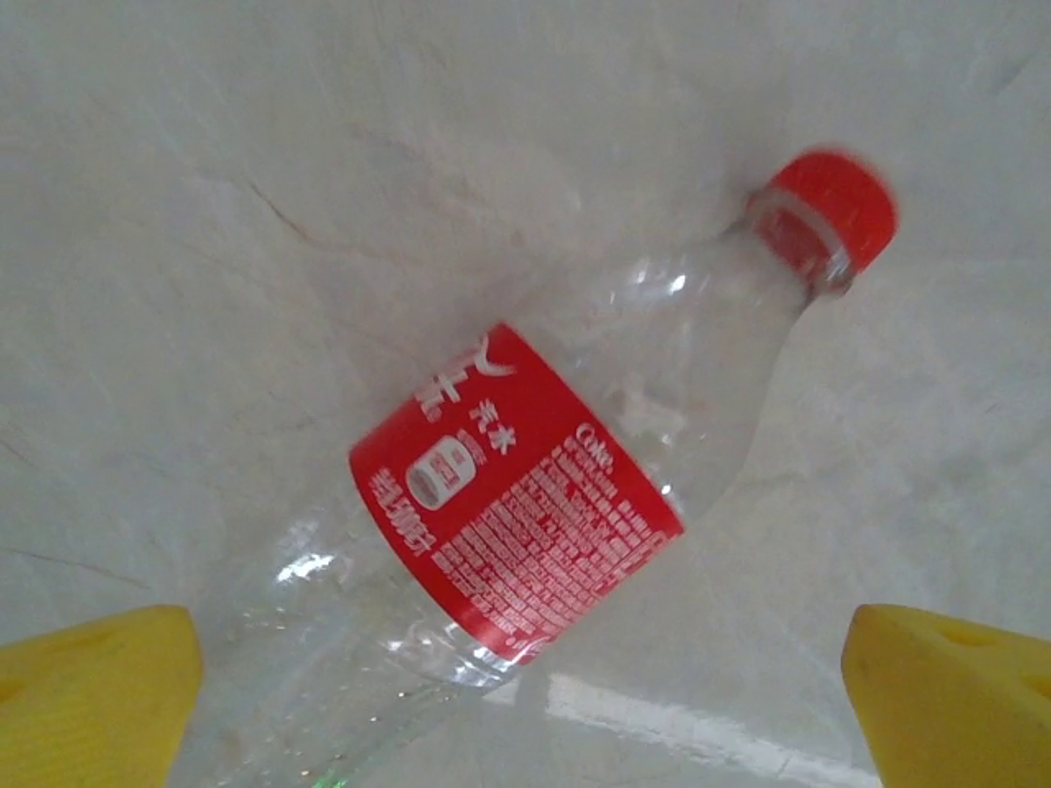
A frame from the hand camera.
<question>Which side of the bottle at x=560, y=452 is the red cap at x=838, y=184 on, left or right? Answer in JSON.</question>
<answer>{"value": "right"}</answer>
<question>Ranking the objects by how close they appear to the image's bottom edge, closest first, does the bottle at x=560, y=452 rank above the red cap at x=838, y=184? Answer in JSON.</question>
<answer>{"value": "yes"}</answer>
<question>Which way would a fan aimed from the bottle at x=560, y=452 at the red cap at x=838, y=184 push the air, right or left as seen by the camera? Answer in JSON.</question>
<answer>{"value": "right"}</answer>
